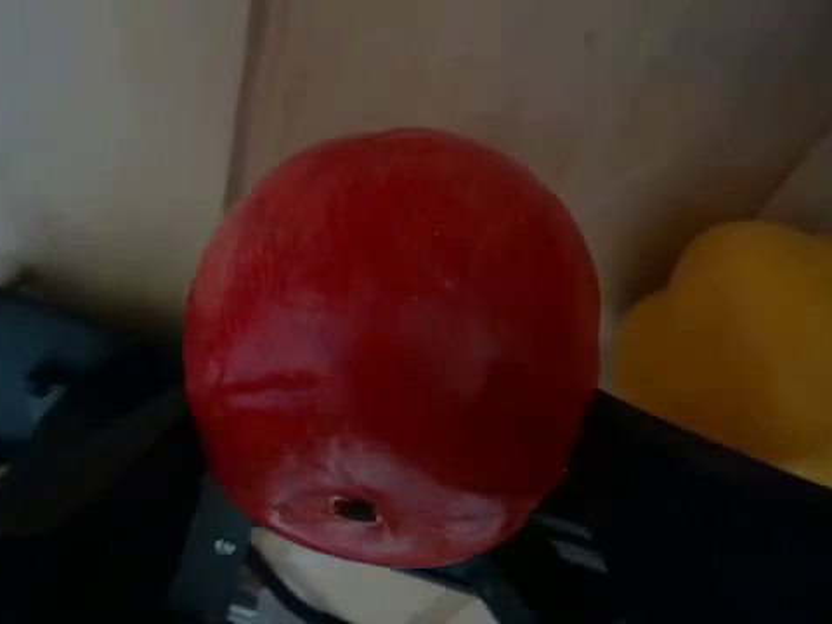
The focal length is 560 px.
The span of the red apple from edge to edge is 6.6 centimeters.
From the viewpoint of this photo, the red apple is 7.8 centimeters away.
